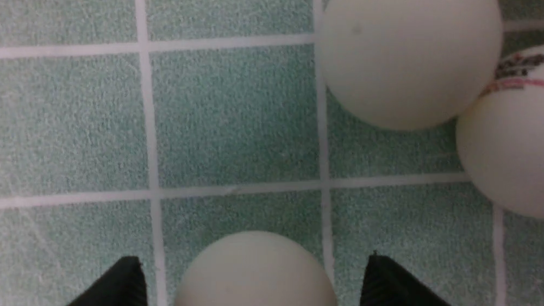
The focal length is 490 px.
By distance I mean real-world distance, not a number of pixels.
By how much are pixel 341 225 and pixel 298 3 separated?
2.43 inches

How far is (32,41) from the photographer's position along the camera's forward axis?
12.9 cm

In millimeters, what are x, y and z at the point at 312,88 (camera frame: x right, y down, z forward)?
(11, -17, 135)

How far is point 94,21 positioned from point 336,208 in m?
0.083

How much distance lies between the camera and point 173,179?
13.3 cm

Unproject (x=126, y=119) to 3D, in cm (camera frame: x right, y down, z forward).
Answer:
(-3.9, -0.9, 13.1)

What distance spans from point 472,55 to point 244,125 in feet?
0.189

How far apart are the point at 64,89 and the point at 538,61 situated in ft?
0.381

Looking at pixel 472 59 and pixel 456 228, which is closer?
pixel 472 59

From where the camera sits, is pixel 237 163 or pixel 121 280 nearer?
pixel 121 280

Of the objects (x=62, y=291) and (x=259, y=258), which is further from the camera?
(x=62, y=291)

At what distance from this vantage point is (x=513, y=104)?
0.114 metres

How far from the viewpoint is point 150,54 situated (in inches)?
5.17

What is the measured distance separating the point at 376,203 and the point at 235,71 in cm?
5.3

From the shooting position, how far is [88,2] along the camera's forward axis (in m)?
0.130

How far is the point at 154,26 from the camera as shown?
13.1 centimetres

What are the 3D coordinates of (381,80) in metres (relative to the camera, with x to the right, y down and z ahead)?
(0.024, -0.016, 0.111)

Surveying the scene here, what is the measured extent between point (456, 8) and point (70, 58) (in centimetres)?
9.5

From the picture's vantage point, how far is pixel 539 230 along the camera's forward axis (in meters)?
0.141

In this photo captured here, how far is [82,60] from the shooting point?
0.130 metres

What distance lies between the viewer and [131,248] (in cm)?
13.3
